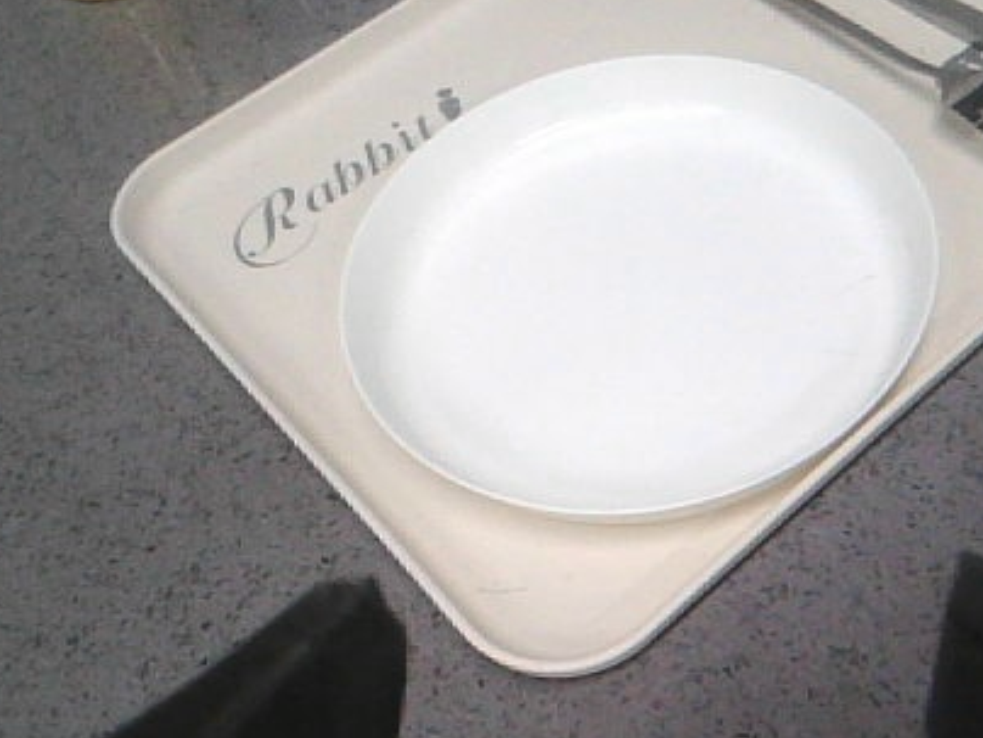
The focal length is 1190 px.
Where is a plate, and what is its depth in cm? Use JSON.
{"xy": [641, 286], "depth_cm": 38.0}
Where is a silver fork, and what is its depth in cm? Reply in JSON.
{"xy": [981, 96], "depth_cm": 39.4}
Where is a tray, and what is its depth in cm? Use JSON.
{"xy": [239, 217], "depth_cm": 42.4}
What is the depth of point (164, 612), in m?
0.338
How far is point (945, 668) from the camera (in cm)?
11.5
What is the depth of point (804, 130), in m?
0.399
